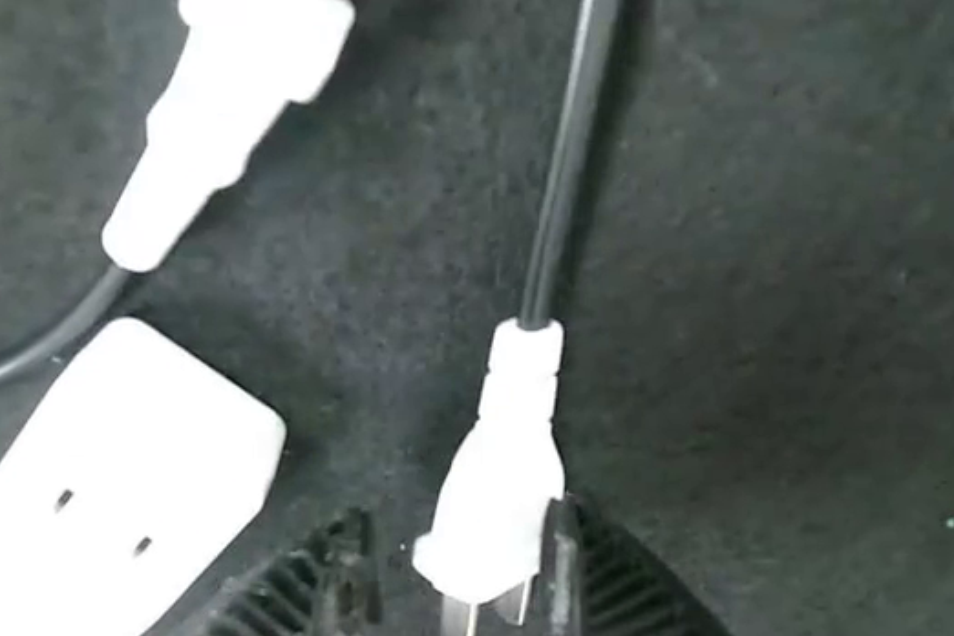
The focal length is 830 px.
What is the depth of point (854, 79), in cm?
9.5
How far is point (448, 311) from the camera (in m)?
0.112
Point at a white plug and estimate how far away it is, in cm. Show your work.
Pixel: (145, 457)
Edges: (12, 448), (198, 573)
Size in the image = √((198 − 12)² + (573 − 448)²) = 224 px
Physical size ≈ 2.9 cm
Depth = focal length × physical size / size in the image = 830 × 2.9 / 224 = 10.7 cm
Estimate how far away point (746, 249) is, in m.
0.106
